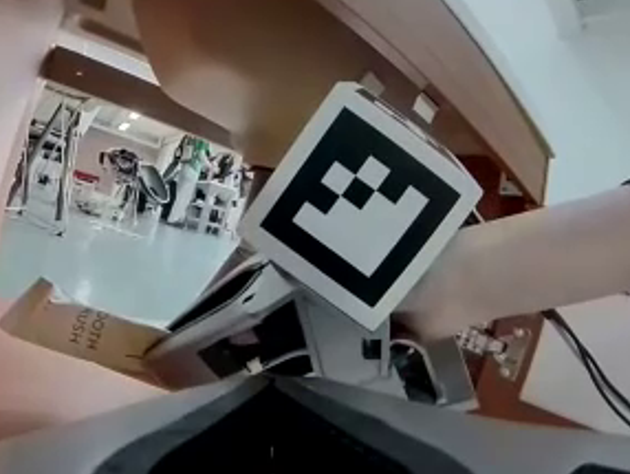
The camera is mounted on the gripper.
Tell me how wide the box near (366, 197) is. Give it in mm.
Answer:
roughly 62 mm
Let me know the depth of the box near (366, 197). Give it in mm.
Answer:
roughly 111 mm
